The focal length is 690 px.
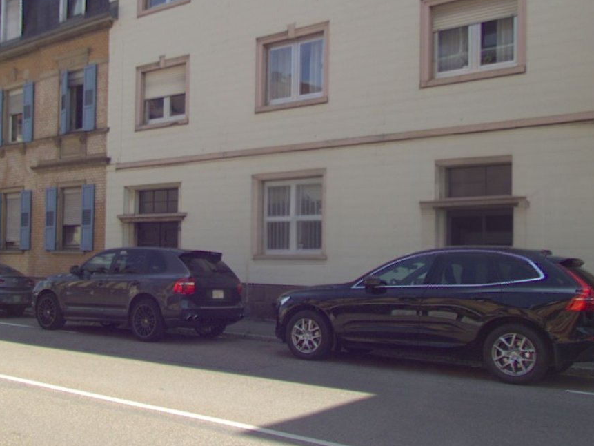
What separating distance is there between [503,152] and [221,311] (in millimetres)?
5683

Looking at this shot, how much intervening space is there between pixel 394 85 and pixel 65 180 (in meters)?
10.2

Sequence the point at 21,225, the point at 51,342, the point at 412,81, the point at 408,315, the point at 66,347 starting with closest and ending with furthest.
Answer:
the point at 408,315
the point at 66,347
the point at 51,342
the point at 412,81
the point at 21,225

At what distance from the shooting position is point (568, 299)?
8.66 meters

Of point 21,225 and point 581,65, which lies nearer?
point 581,65

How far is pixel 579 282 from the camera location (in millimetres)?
8710

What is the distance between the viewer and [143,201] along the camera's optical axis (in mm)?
18559

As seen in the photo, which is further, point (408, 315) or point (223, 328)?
point (223, 328)

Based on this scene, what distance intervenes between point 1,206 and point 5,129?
247 cm

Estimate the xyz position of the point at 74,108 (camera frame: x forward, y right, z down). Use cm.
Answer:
(2017, -675, -340)

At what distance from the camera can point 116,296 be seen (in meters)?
12.3

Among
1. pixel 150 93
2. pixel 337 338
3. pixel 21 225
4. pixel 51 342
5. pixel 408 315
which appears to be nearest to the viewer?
pixel 408 315

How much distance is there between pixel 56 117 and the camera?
19759 millimetres

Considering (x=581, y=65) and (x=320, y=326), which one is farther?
(x=581, y=65)

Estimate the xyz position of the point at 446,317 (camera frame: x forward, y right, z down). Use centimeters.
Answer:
(935, 189, 119)

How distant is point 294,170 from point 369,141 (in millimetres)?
1813

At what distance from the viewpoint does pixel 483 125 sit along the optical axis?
13.1 metres

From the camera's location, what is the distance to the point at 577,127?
40.5 feet

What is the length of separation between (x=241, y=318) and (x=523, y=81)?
636cm

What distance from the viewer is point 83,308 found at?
42.2ft

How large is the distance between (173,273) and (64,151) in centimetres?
941

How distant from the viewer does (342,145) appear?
14570 millimetres

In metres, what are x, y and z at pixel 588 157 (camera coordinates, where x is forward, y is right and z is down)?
(12.26, 4.68, -1.05)
